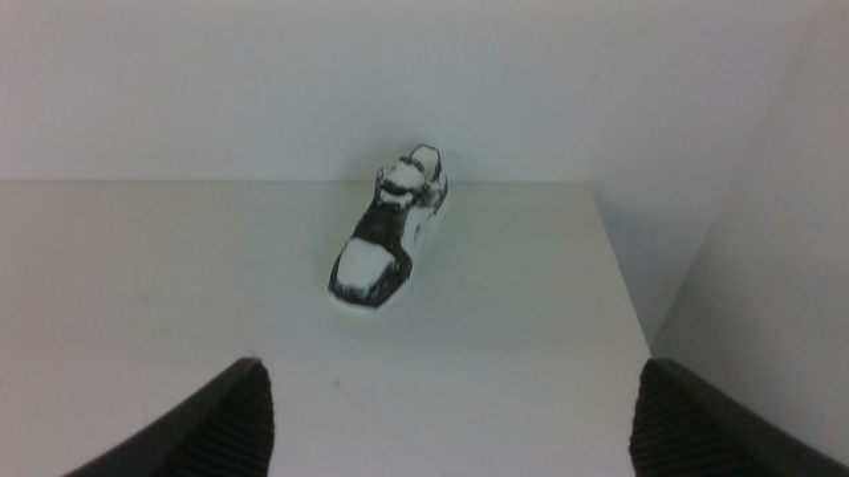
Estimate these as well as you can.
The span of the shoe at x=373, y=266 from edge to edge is 5 centimetres.
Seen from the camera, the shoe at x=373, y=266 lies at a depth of 45 centimetres.
